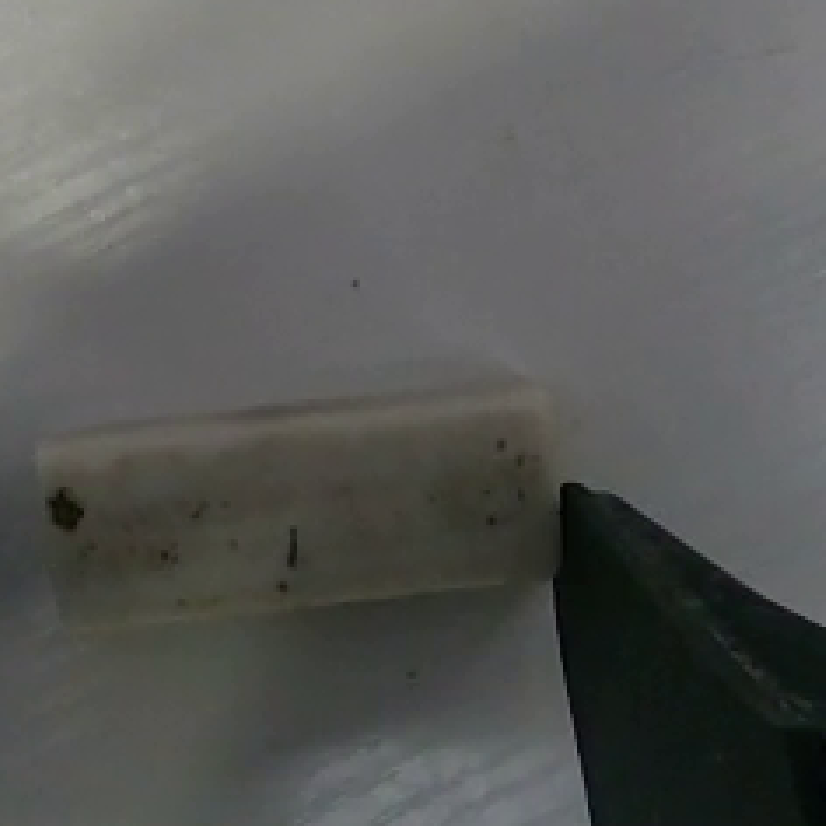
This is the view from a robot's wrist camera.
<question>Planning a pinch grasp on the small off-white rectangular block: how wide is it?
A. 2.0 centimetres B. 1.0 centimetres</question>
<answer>A.</answer>
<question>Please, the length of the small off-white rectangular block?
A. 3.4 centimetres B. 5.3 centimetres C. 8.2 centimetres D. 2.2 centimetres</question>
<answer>B.</answer>
